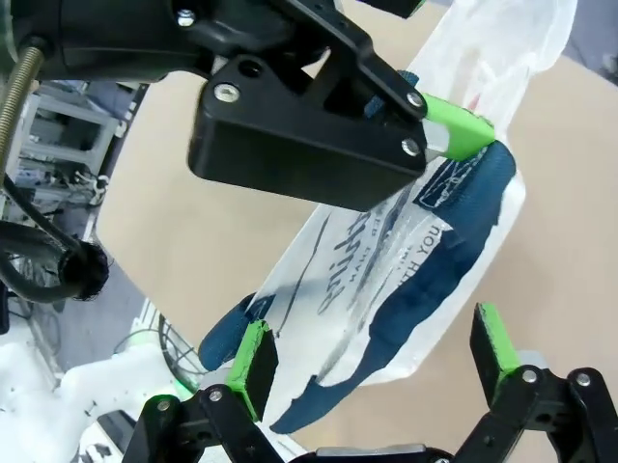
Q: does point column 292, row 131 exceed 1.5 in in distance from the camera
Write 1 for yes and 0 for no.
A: 1
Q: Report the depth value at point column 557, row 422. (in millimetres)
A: 74 mm
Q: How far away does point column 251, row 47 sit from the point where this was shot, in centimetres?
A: 9 cm
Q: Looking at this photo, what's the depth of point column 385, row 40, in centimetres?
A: 40 cm
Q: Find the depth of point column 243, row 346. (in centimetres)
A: 12 cm
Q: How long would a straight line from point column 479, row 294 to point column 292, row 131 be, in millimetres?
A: 356 mm
